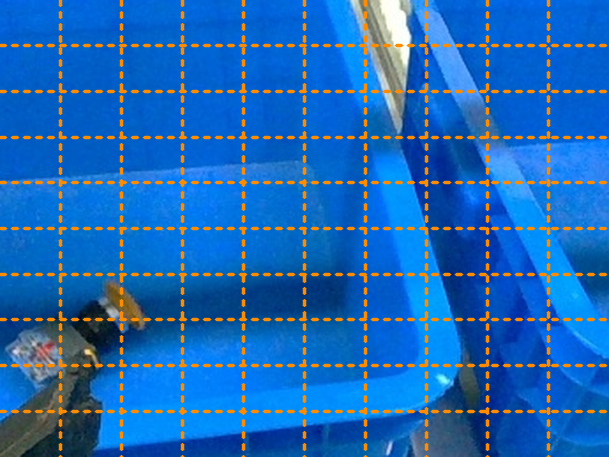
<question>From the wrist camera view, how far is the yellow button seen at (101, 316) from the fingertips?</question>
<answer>Roughly 36.4 cm.</answer>
